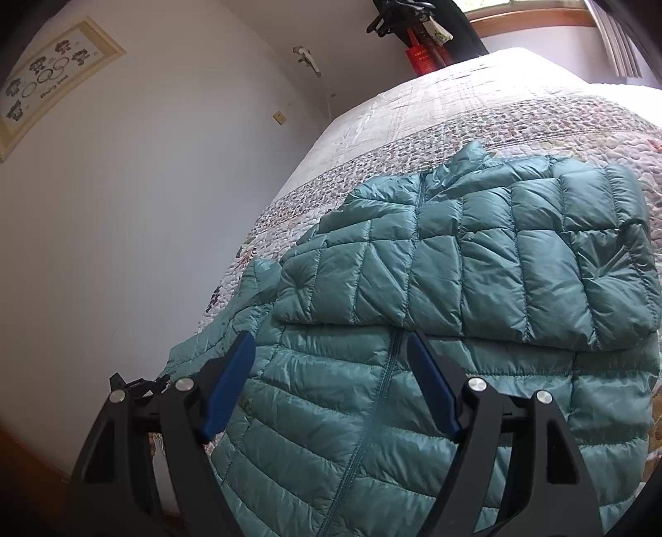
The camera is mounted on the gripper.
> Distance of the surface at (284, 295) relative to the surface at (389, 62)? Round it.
around 71 inches
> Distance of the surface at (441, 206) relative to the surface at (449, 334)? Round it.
around 5 inches
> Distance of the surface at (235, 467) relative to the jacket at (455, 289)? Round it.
around 11 inches
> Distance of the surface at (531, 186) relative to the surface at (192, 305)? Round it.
around 49 inches
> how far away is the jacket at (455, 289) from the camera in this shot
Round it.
around 7 inches
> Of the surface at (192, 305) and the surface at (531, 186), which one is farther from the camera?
the surface at (192, 305)
